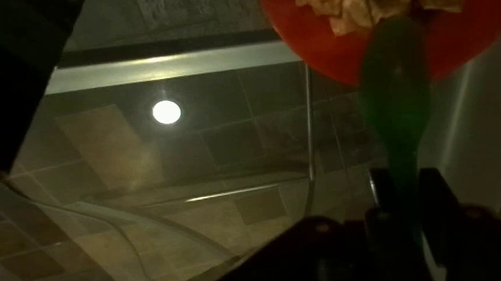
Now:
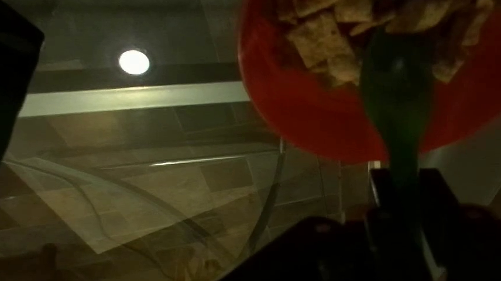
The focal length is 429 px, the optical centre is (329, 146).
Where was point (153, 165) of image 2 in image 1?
[190, 200]
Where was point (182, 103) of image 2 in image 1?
[208, 72]
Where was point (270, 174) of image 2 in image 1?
[302, 204]
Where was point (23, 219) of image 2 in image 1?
[69, 265]
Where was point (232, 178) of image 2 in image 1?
[266, 210]
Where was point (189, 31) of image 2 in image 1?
hidden
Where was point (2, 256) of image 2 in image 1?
out of view
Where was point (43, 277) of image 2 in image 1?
out of view
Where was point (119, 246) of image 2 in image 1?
out of view
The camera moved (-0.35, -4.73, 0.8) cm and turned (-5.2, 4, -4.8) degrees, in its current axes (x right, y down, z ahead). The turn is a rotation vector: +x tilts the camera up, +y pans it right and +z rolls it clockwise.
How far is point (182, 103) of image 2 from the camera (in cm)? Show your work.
In image 1: (208, 72)
Lens distortion: small
Without the rotation = (208, 72) rotated by (5.2, -4, 4.8) degrees = (181, 17)
Parallax in y = 17 − 103 = -86 px
Pixels from centre = 17 − 146 = -129 px
Depth = (focal length × move down − pixels from centre × move ahead) ÷ parallax = (429 × (-4.73) − (-129) × 0.8) ÷ (-86) = (-2029.17 − (-103.2)) ÷ (-86) = -1925.97 ÷ (-86) = 22.4 cm
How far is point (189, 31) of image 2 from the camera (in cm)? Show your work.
In image 1: hidden, so can't triangulate
Estimated depth ≈ 107.3 cm
